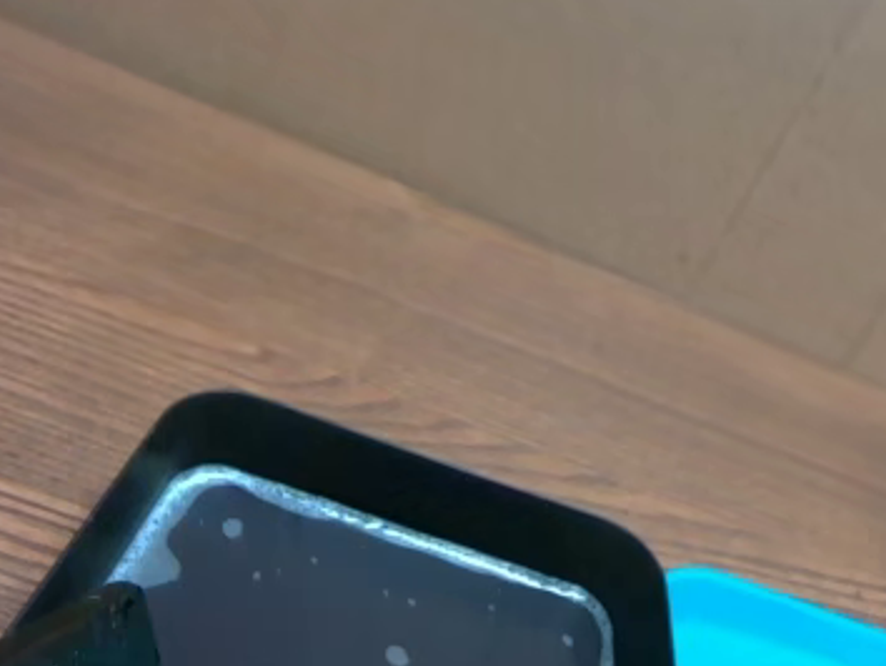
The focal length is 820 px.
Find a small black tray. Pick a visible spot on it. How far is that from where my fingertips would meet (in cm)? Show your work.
Where the fingertips would meet: at (544, 627), depth ≈ 9.5 cm
Small black tray: at (379, 589), depth ≈ 28.9 cm
Ahead = object depth - fingertip depth = 28.9 - 9.5 = 19.4 cm
Right of the fingertips ≈ -6.1 cm
Down from the fingertips ≈ 5.5 cm
Straight-line distance = √(ahead² + right² + down²) = √(19.4² + (-6.1)² + 5.5²) = 21.1 cm
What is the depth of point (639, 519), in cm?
39.5
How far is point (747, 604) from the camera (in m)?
0.353
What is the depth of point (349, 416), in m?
0.368
